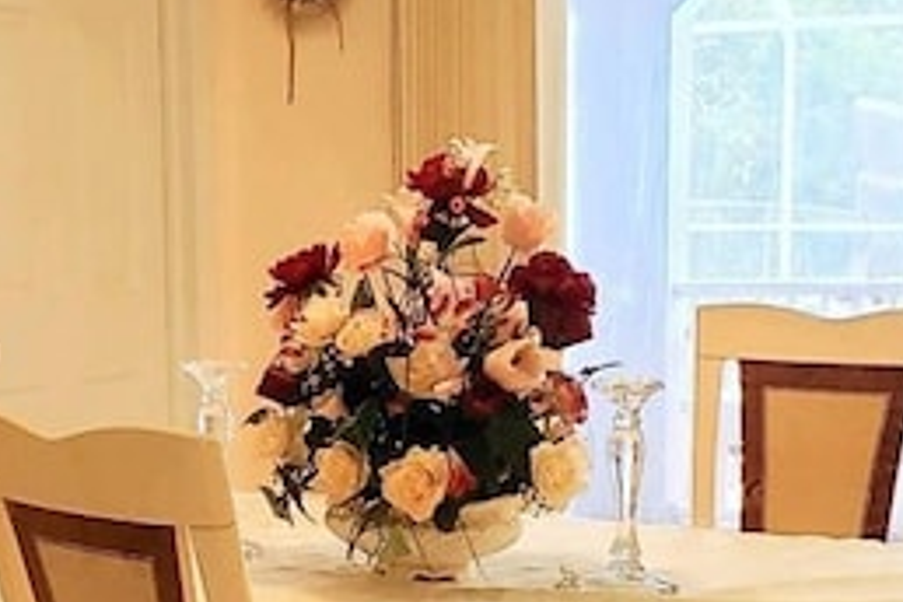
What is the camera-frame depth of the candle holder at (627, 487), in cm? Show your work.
Edge pixels: (631, 374), (618, 590)
Real size across the line of sight ~ 26.2 cm
Size in pixels = sqrt((631 - 618)**2 + (590 - 374)**2) = 216 px
Focal length ~ 2110 px
Distance from the camera = focal length * real size / size in pixels = 2110 * 26.2 / 216 = 255.9 cm
